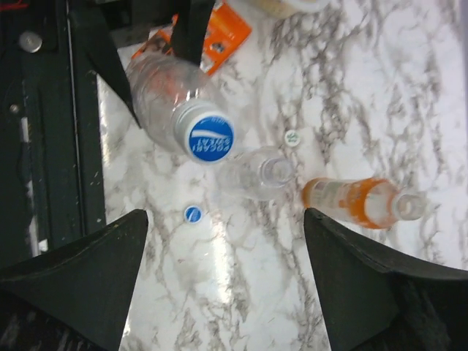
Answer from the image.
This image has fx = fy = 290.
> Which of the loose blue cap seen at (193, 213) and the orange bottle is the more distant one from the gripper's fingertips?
The loose blue cap.
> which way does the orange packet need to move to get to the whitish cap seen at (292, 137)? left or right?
Right.
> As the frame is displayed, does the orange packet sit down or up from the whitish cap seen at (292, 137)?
Up.
